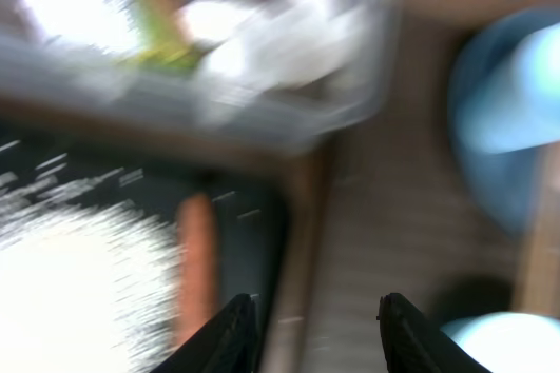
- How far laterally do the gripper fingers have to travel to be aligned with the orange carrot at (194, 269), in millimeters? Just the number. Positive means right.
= -75
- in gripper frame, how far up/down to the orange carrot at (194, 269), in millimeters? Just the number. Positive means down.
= 68
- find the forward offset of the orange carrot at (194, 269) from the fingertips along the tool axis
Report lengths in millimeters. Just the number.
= 101
